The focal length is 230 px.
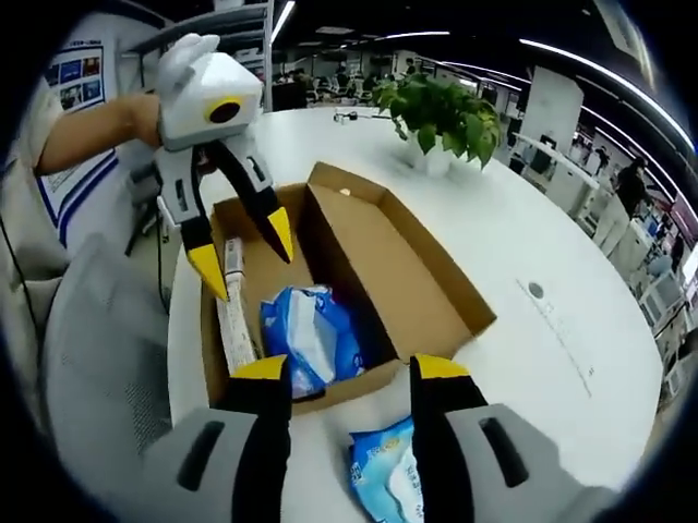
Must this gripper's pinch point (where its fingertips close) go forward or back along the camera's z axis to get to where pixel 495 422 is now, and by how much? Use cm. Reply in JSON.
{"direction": "back", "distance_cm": 8.2}

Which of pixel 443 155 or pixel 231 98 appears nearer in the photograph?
pixel 231 98

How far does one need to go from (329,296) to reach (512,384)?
26.7cm

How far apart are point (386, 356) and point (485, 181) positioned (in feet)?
2.296

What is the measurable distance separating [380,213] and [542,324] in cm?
35.5

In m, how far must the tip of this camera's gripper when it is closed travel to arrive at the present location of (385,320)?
0.060

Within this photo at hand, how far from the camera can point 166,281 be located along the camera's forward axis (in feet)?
3.814

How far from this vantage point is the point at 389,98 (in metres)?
0.506

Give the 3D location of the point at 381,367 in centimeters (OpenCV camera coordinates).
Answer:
(2.3, 8.2, 15.5)

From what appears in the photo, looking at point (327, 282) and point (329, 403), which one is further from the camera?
point (327, 282)

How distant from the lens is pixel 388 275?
249mm

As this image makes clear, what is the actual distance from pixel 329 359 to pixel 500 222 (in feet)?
1.640

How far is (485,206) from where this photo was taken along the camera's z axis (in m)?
0.511

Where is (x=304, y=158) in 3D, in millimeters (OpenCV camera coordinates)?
(-136, -297, 637)

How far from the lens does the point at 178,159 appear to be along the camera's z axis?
4.97 inches

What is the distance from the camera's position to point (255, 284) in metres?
0.304

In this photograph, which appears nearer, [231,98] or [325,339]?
[231,98]

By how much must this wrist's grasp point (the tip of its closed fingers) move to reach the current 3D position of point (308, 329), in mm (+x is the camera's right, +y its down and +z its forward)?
(-50, 11, 73)

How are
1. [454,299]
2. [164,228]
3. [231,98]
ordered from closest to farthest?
[231,98]
[454,299]
[164,228]

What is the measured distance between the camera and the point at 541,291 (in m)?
0.321

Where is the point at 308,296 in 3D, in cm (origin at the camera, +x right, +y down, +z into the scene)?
(-4.3, 4.0, 22.9)

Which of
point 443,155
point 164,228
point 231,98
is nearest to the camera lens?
point 231,98

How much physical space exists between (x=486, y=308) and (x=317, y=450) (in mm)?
252

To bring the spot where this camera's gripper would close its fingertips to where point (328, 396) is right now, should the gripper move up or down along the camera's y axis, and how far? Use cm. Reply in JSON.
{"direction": "down", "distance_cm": 5.2}

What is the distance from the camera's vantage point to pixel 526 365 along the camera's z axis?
0.744 feet

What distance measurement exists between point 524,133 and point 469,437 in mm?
5726

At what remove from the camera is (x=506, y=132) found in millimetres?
3614
